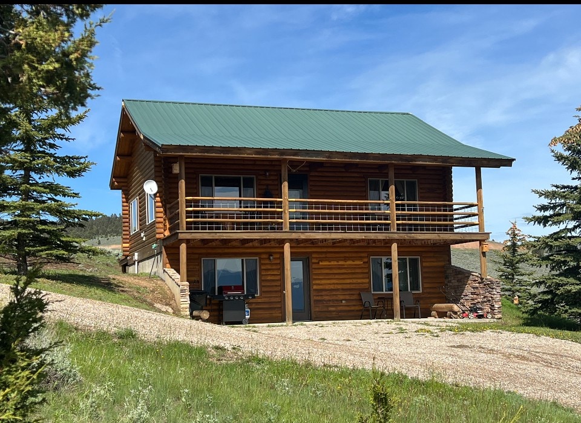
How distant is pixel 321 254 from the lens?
22.4 m

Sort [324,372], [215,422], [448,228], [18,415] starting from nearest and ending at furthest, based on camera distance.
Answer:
[18,415]
[215,422]
[324,372]
[448,228]

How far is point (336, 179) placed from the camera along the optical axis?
22.9m

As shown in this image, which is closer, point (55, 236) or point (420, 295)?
point (55, 236)

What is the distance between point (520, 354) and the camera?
14141 mm

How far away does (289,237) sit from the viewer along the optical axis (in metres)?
19.6

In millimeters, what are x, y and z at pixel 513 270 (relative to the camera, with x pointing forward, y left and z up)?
(30359, -10633, -2813)

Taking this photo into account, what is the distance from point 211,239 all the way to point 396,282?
615cm

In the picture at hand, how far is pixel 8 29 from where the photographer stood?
6453 mm

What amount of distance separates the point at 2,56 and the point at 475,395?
7.42 m

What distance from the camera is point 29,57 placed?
6.19m

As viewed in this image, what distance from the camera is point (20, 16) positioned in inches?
255

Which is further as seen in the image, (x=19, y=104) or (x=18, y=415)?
(x=19, y=104)

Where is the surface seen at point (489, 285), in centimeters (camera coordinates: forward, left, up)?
(2162, -677, -250)

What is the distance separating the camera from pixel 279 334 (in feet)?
53.0

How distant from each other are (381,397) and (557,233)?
57.1ft

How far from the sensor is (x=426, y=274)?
77.3 feet

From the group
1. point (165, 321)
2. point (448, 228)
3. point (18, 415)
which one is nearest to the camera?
point (18, 415)

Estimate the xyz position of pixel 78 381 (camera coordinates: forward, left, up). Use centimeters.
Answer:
(734, 245, -196)

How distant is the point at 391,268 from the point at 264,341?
11862 millimetres

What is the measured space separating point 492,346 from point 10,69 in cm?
1238

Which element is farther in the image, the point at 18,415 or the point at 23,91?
the point at 23,91

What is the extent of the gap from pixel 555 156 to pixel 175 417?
1760 cm
